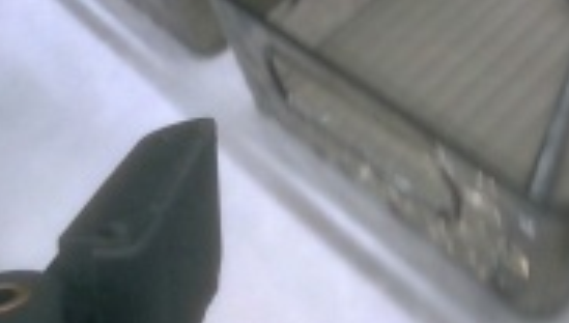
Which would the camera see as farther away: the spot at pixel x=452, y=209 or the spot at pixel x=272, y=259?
The spot at pixel x=272, y=259
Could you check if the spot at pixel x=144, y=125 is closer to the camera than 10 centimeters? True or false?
False
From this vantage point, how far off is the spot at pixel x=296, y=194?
26.5 centimeters
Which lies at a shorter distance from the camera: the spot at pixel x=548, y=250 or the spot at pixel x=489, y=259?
The spot at pixel x=548, y=250
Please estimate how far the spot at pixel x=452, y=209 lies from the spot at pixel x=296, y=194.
8.0 centimeters
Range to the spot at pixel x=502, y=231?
18.2 centimeters
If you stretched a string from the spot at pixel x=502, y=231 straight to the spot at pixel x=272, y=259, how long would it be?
9.5 centimeters
